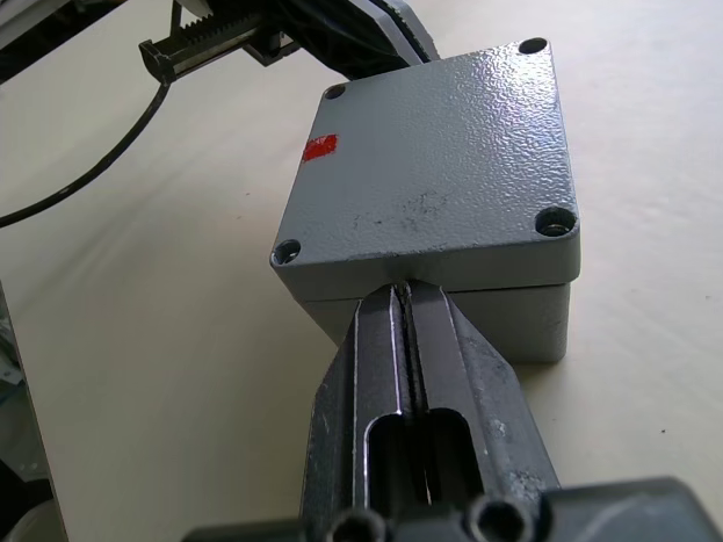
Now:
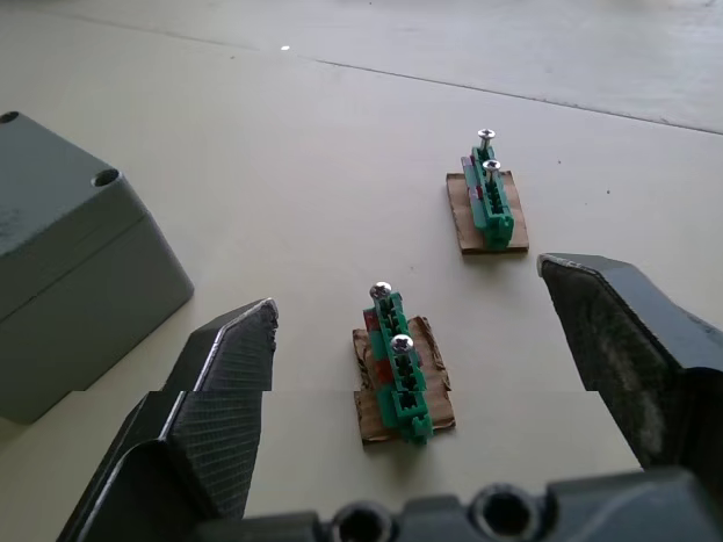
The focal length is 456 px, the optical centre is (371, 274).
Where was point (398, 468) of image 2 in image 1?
out of view
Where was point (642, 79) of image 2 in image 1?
out of view
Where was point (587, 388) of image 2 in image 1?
on the gripper
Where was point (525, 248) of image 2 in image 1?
out of view
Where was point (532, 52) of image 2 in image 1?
out of view
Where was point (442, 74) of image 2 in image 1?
out of view
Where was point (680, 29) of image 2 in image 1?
out of view
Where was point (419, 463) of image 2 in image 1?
out of view
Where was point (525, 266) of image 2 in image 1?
out of view
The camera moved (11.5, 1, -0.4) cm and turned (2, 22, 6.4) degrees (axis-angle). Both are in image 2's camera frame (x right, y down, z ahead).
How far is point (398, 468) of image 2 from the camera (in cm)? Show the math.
In image 1: out of view, so can't triangulate
Depth ≈ 12.1 cm
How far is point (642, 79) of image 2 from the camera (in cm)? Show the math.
In image 1: out of view, so can't triangulate
Depth ≈ 22.9 cm
